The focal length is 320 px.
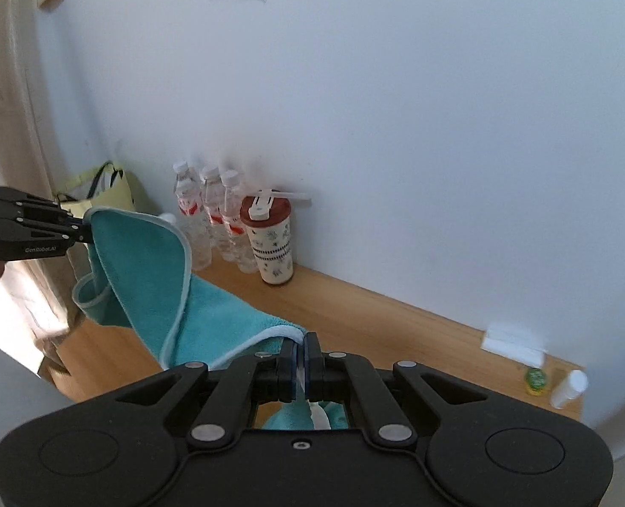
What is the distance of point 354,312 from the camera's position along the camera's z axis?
0.59 m

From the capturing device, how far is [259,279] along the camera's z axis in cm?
67.4

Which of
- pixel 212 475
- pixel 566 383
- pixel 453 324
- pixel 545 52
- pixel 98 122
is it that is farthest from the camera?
pixel 98 122

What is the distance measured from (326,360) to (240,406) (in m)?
0.04

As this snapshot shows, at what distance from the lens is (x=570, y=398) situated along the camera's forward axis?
0.35m

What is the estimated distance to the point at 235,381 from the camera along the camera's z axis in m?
0.08

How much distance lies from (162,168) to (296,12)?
0.57 meters

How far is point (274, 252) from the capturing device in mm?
579

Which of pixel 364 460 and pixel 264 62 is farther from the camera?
pixel 264 62

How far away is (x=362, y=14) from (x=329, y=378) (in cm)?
40.4

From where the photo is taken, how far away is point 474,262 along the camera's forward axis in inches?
17.78

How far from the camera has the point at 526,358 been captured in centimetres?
44.9

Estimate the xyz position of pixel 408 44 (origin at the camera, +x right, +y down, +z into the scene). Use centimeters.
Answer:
(11.5, -25.1, 31.2)

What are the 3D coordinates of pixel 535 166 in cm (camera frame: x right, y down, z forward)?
(27.3, -11.0, 31.4)

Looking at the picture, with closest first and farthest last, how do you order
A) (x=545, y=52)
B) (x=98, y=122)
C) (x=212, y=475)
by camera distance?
(x=212, y=475), (x=545, y=52), (x=98, y=122)

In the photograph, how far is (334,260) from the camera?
63.0cm

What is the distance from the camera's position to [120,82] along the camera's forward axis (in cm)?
63.0

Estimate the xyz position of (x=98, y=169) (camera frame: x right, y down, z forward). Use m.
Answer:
(-0.674, -0.274, 0.825)

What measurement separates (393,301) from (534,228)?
310mm

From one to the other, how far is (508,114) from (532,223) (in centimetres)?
15.2

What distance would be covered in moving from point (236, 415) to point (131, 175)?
1039 millimetres

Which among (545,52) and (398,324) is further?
(398,324)

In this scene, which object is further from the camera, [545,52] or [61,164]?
[61,164]
